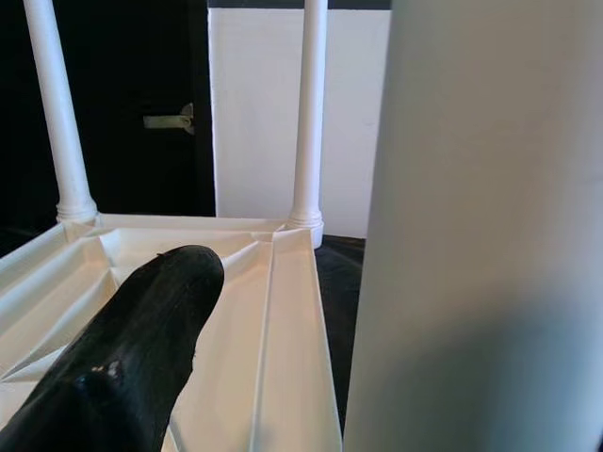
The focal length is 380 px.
What's the camera depth reading for point x=220, y=100? Maybe 66.3 centimetres.
is point x=567, y=26 further away than 2.8 centimetres from cam
Yes or no? yes
For this image, determine the depth of point x=300, y=229. Estimated at 54.5 centimetres.
